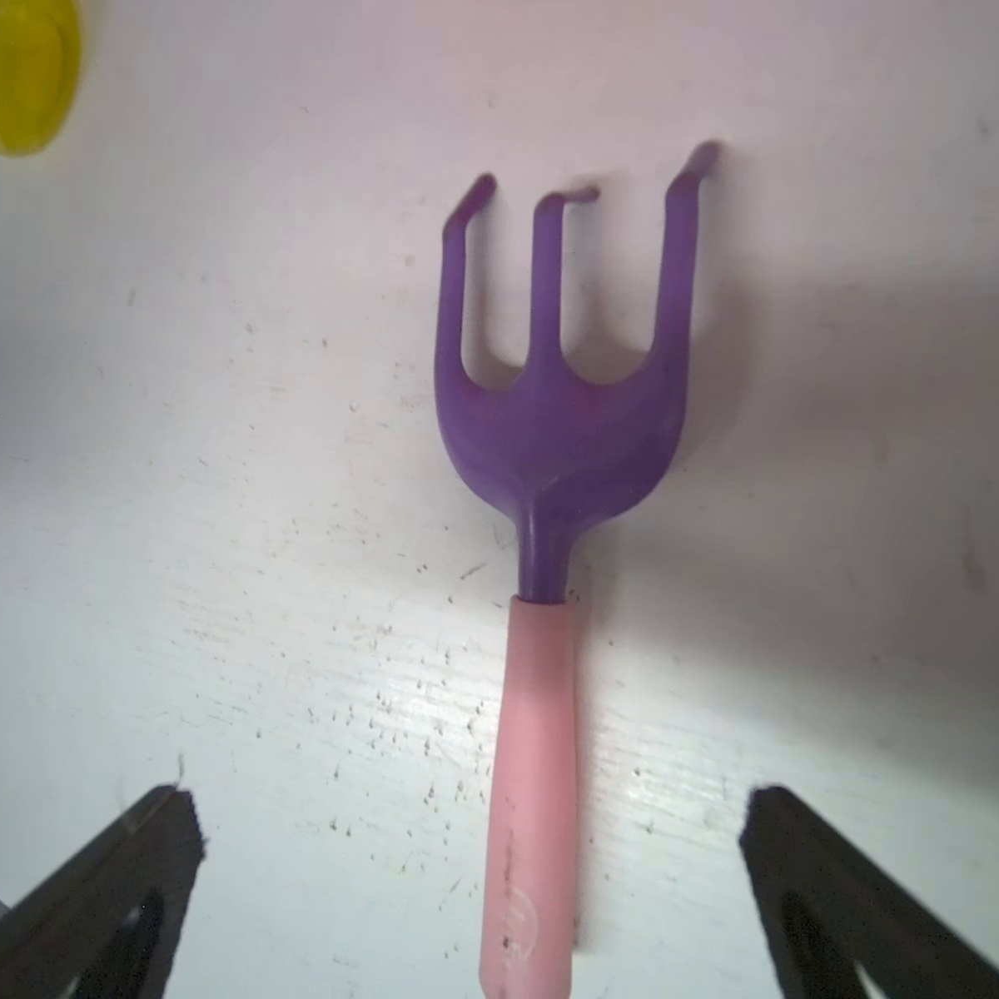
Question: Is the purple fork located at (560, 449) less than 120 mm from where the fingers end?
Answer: yes

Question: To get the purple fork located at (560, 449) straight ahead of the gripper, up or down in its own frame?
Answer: up

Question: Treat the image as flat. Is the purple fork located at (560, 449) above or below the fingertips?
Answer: above

